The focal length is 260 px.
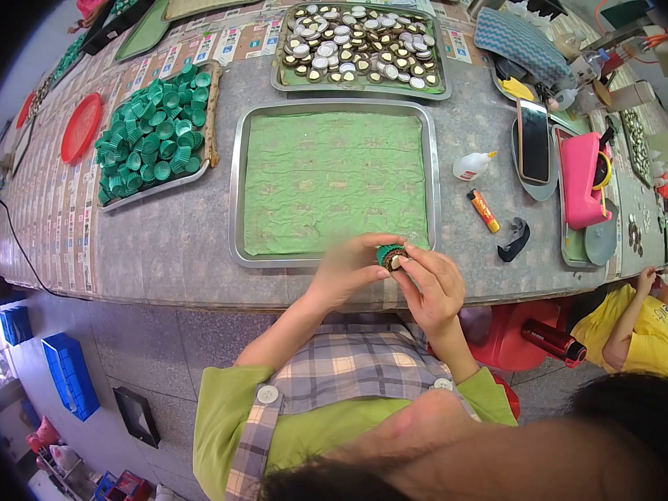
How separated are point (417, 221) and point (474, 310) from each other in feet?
2.399

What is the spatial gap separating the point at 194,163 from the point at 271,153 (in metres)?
0.130

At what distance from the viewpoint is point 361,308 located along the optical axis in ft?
1.274

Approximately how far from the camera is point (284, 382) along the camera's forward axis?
0.261 m

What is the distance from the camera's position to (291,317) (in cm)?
32.0

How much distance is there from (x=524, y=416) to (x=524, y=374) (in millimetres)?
347

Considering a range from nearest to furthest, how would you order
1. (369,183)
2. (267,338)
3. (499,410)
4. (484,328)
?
(499,410), (267,338), (369,183), (484,328)

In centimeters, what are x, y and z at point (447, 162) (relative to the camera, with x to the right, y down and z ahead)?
(18.2, -14.6, 37.2)

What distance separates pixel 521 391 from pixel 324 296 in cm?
150.4

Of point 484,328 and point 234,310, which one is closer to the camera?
point 234,310

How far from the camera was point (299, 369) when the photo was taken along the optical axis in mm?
282

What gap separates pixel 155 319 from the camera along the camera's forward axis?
3.784 ft

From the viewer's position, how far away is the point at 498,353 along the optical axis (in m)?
0.663

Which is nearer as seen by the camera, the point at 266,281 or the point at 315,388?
the point at 315,388

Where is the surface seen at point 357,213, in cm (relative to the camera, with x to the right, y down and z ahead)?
(3.4, -5.5, 37.8)

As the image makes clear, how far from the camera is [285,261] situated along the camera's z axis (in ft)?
1.232

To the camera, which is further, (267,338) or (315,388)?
(267,338)

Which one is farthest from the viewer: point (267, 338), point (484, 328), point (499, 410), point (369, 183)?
point (484, 328)

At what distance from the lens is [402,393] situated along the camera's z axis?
0.237 metres

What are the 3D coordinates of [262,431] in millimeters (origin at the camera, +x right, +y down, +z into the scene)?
(-72, 169, 193)

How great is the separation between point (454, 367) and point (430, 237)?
0.195m

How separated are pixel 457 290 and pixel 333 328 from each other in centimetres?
24.4

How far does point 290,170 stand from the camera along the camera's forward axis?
0.380 metres
